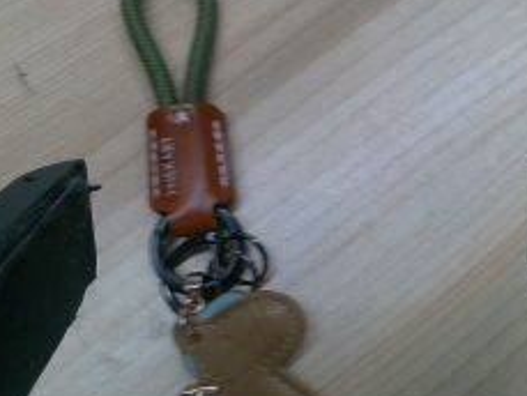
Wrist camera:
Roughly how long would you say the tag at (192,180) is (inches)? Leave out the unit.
1.5
